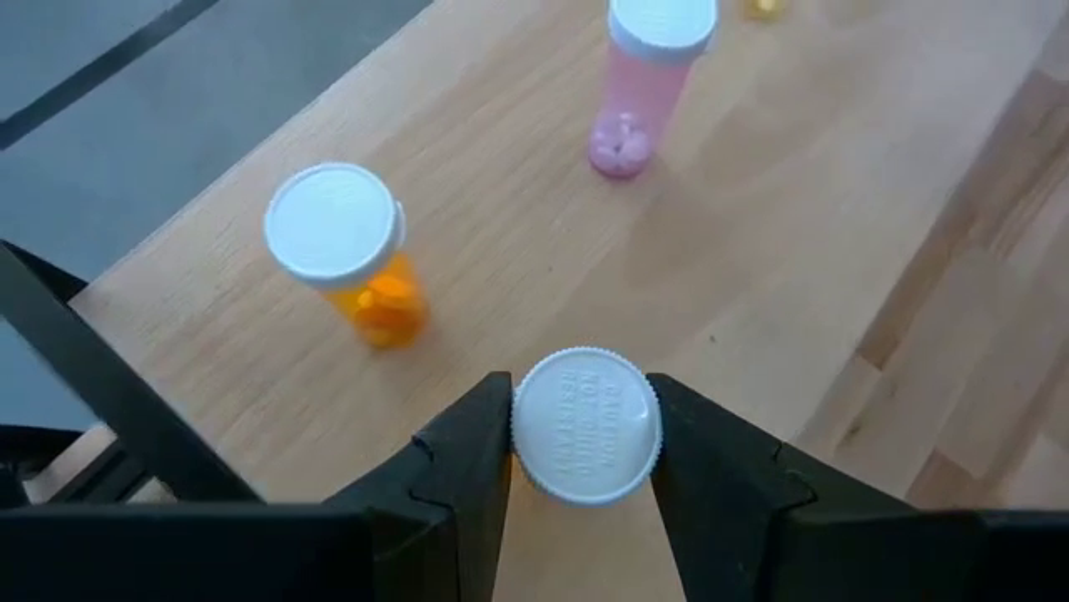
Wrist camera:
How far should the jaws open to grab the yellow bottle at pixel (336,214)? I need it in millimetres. 24
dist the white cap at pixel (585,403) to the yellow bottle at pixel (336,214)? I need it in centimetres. 6.2
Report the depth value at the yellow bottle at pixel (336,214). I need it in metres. 0.109
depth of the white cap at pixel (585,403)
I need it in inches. 3.7
